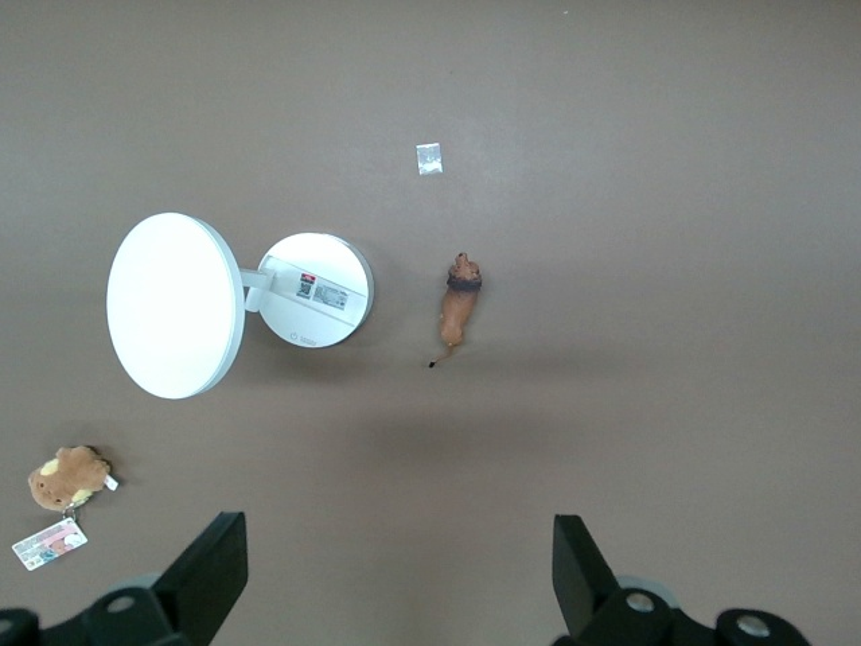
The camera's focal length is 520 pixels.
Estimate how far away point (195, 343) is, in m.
0.31
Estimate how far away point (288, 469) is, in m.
0.59
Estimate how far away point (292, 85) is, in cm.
52.6
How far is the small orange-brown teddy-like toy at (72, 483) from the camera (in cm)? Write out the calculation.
Actual span ~ 5.8 cm
Opposite edges: (53, 459), (86, 499)
Span in pixels = sqrt((86 - 53)**2 + (499 - 459)**2) = 52 px
Distance from the camera = focal length * actual span / span in pixels = 520 * 5.8 / 52 = 58.0 cm
